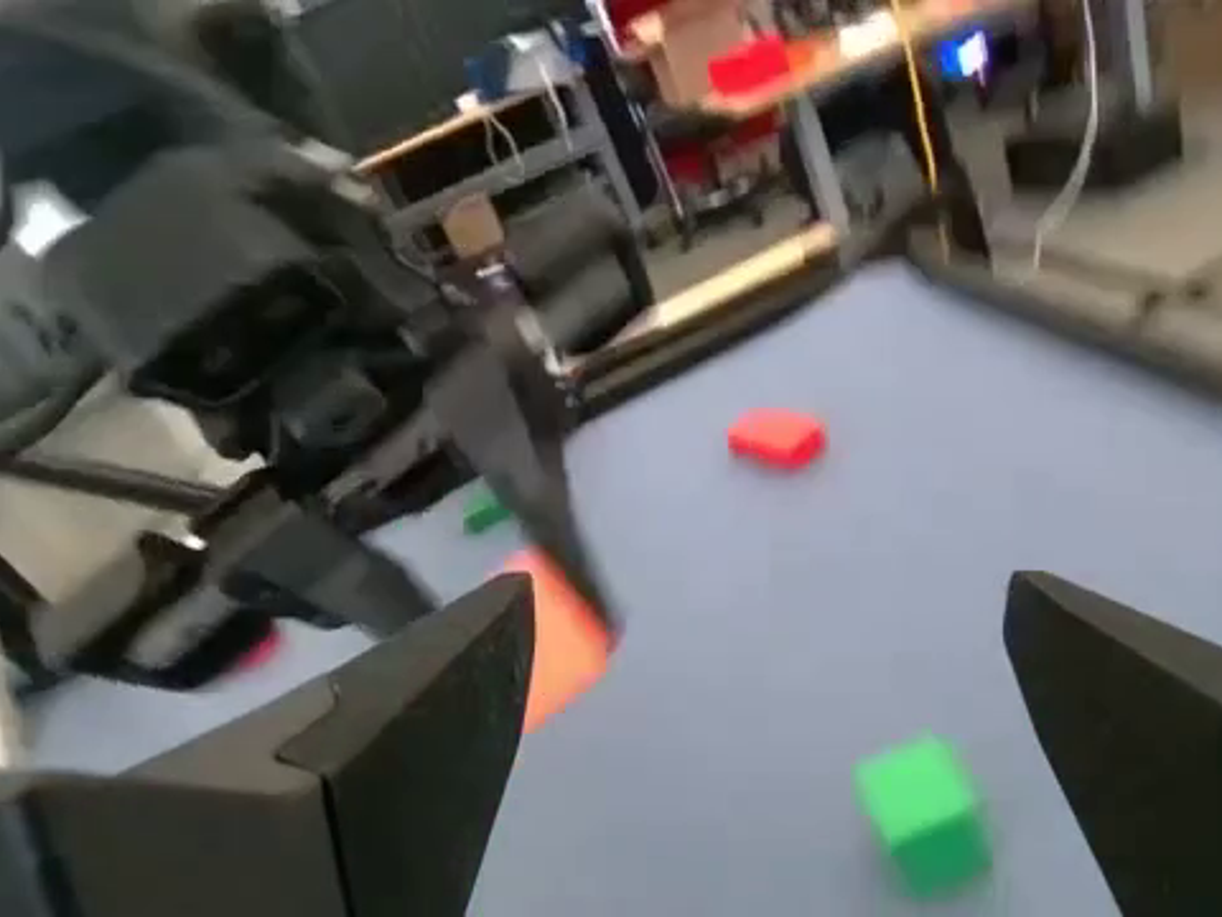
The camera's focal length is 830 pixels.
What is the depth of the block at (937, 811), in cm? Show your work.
Physical span ~ 3.3 cm
Edge pixels: (879, 841), (977, 792)
Span in the image = sqrt((977 - 879)**2 + (841 - 792)**2) = 110 px
Depth = focal length * physical span / span in the image = 830 * 3.3 / 110 = 24.9 cm
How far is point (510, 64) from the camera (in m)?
3.527
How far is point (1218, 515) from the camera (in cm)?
33.4
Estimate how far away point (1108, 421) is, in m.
0.407
